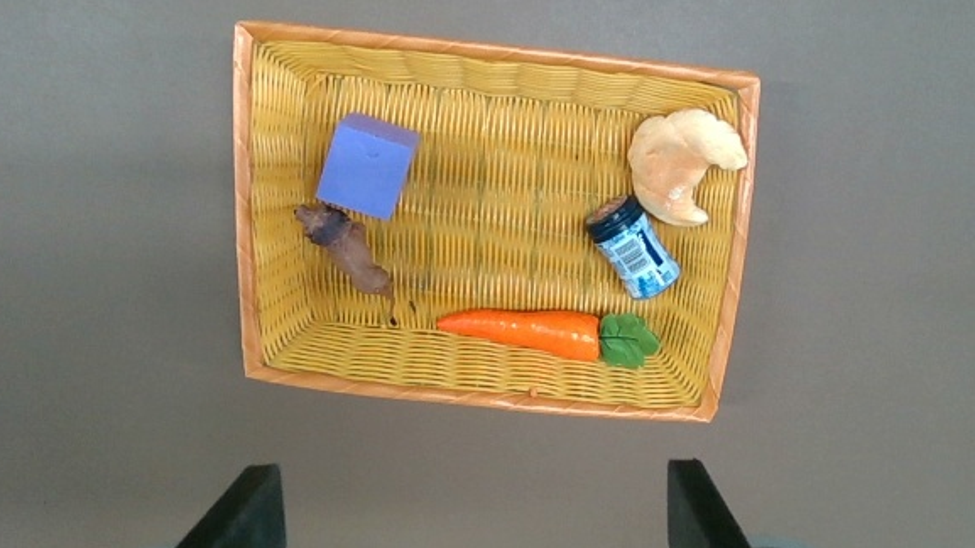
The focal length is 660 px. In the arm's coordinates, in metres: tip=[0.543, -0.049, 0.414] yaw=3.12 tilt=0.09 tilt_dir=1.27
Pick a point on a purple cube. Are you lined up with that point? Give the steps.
Purple cube: pixel (369, 161)
Going straight down, the gripper lands at: (515, 206)
Offset right in the picture ≈ -0.108 m
Offset up in the picture ≈ 0.046 m
Picture right, in the arm's axes = (cos(yaw), sin(yaw)) = (cos(3.12), sin(3.12)) = (-1.000, 0.022)
Picture up, in the arm's axes = (-sin(yaw), cos(yaw)) = (-0.022, -1.000)
Move = offset right · picture right + offset up · picture up = -0.108 · (-1.000, 0.022) + 0.046 · (-0.022, -1.000) = (0.107, -0.048) m
New position = tip + move = (0.543, -0.049) + (0.107, -0.048) = (0.650, -0.097) m
Length of the move = √(0.107² + (-0.048)²) = 0.117 m
Lined up (within 0.02 m)? 0.117 ≥ 0.02, so no
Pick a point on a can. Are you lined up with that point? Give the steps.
Can: pixel (620, 229)
Going straight down, the gripper lands at: (515, 206)
Offset right in the picture ≈ 0.084 m
Offset up in the picture ≈ -0.012 m
Picture right, in the arm's axes = (cos(yaw), sin(yaw)) = (cos(3.12), sin(3.12)) = (-1.000, 0.022)
Picture up, in the arm's axes = (-sin(yaw), cos(yaw)) = (-0.022, -1.000)
Move = offset right · picture right + offset up · picture up = 0.084 · (-1.000, 0.022) + (-0.012) · (-0.022, -1.000) = (-0.084, 0.014) m
New position = tip + move = (0.543, -0.049) + (-0.084, 0.014) = (0.459, -0.035) m
Length of the move = √((-0.084)² + 0.014²) = 0.085 m
Lined up (within 0.02 m)? 0.085 ≥ 0.02, so no
